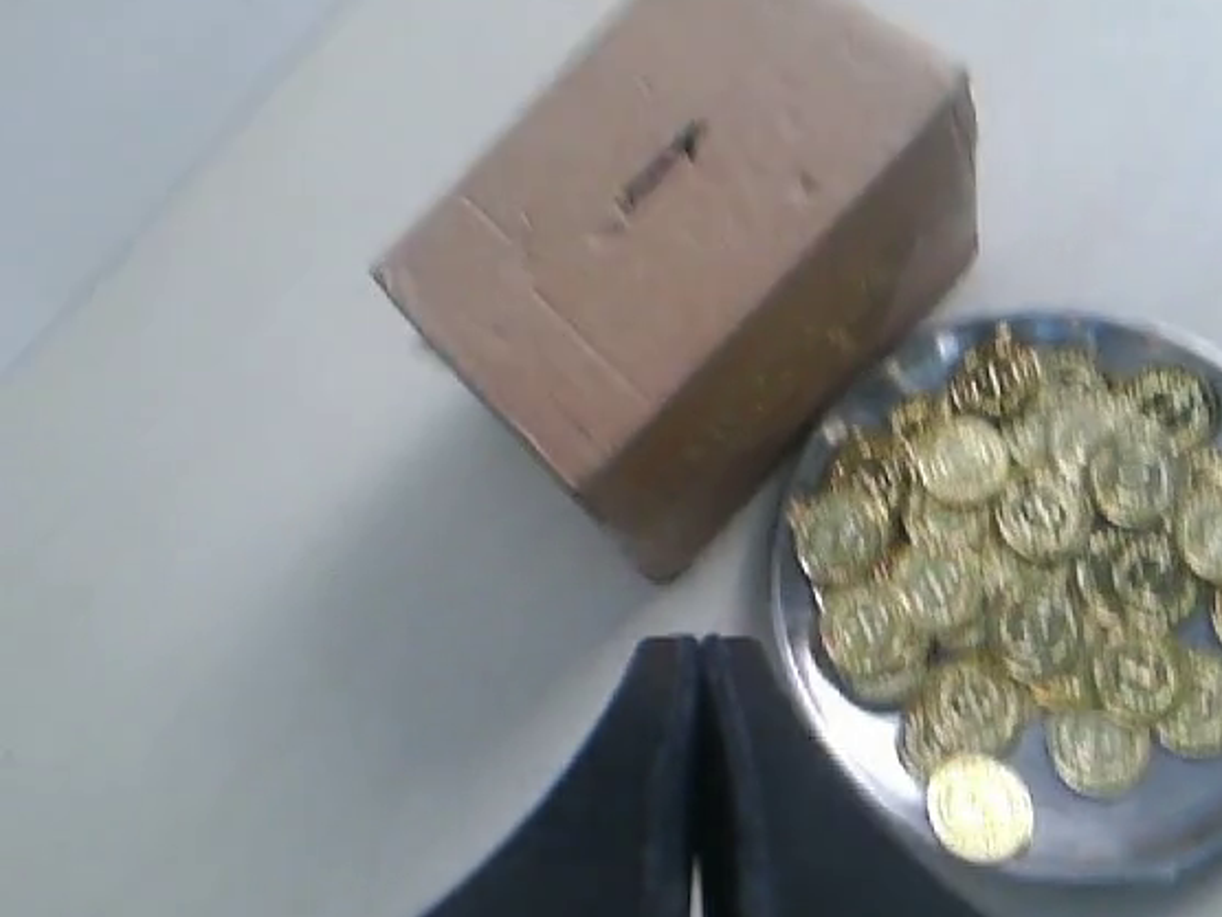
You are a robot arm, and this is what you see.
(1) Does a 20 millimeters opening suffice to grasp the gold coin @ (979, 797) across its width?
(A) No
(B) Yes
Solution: A
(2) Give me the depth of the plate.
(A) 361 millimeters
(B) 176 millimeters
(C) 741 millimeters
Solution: A
